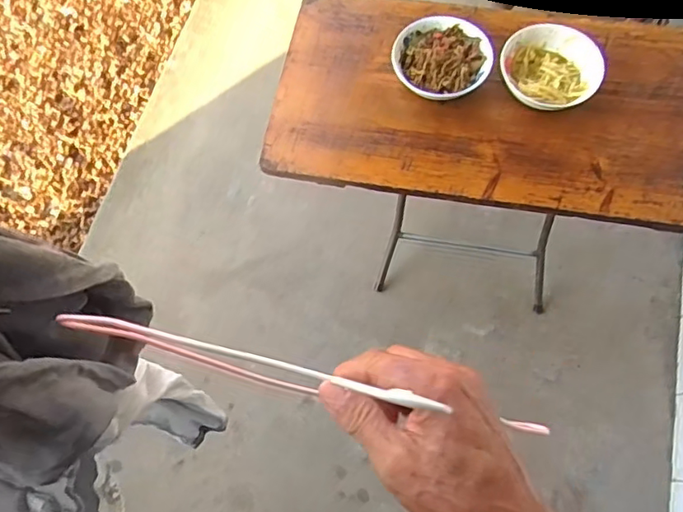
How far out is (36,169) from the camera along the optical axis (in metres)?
1.817

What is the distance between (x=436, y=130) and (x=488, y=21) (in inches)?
11.14

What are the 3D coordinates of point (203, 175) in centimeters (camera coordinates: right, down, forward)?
(-41.0, -23.8, 167.8)

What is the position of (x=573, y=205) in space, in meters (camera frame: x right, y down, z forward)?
(0.405, -0.088, 0.987)

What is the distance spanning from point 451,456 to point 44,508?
0.448 m

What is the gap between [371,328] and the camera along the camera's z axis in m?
1.460

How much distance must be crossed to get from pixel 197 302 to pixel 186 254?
5.57 inches

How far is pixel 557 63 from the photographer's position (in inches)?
42.04

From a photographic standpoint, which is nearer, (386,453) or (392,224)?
(386,453)

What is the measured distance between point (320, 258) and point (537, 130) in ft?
2.246

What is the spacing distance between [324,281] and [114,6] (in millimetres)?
1388

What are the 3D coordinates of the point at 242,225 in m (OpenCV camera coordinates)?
(-0.279, -0.087, 1.602)

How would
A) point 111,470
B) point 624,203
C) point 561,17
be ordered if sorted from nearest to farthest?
point 624,203 → point 561,17 → point 111,470

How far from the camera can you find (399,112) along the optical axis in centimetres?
106.4

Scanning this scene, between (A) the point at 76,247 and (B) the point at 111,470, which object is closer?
(B) the point at 111,470

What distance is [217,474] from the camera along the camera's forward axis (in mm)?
1321

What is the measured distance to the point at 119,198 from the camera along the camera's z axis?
5.475 ft

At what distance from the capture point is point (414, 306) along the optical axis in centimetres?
146.2

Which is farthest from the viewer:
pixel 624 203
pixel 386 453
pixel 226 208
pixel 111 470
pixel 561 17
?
pixel 226 208

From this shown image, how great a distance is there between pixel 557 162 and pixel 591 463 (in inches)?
30.55

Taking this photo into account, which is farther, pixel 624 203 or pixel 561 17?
pixel 561 17

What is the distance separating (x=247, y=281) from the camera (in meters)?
1.538

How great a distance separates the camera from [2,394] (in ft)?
1.119
